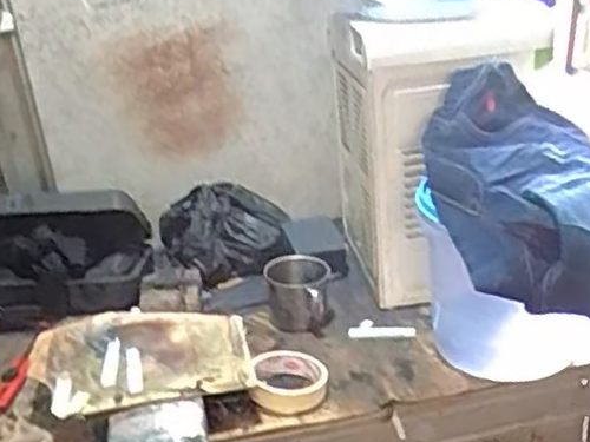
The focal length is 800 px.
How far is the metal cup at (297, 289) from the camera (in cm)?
102.9
